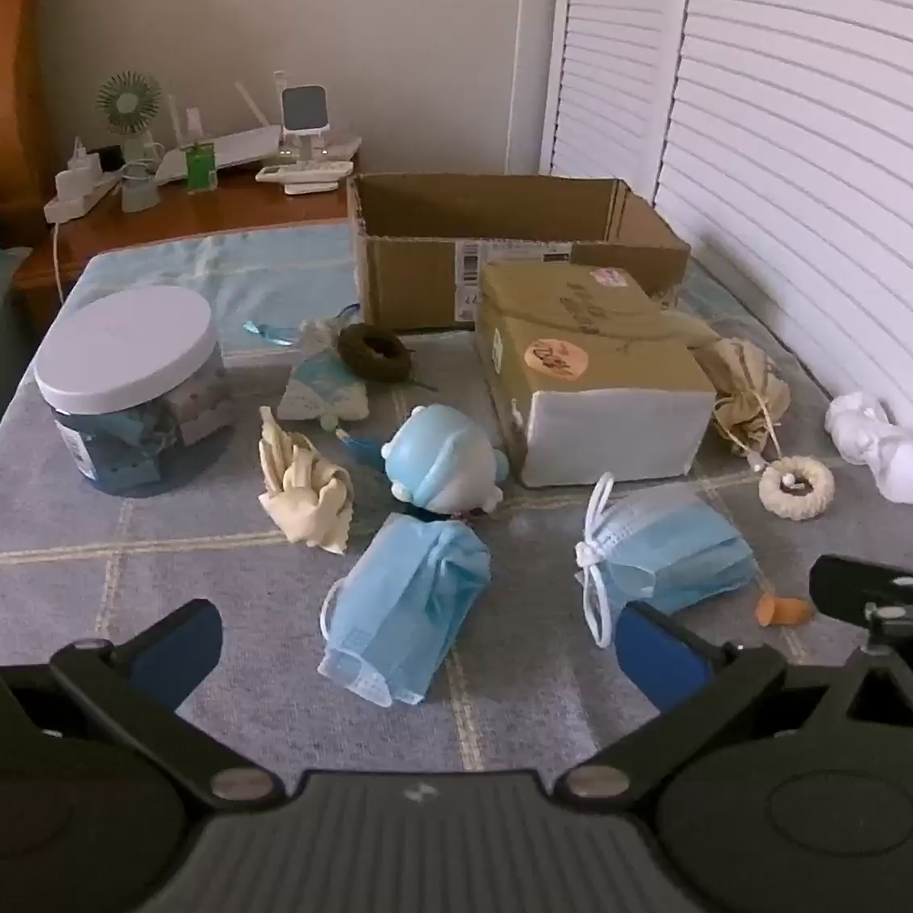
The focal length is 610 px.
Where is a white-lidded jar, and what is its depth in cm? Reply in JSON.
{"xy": [131, 377], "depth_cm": 24.5}
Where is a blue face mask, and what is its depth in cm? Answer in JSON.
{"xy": [406, 597], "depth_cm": 21.0}
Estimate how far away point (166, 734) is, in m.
0.067
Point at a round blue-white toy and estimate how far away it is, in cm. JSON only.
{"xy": [442, 465], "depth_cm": 25.2}
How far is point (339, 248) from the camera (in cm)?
48.8
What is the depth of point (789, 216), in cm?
39.1
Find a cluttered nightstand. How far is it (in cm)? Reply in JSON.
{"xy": [239, 205], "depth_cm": 73.3}
